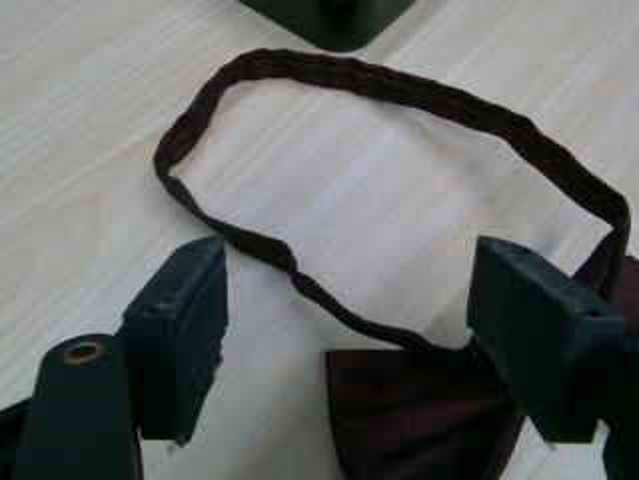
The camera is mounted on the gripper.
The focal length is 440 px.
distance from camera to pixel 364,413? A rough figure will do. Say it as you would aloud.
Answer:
one hundred thirty millimetres
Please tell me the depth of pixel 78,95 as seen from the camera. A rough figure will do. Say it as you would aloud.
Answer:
one hundred eighty-eight millimetres
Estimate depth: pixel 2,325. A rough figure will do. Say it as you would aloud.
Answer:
one hundred forty-five millimetres
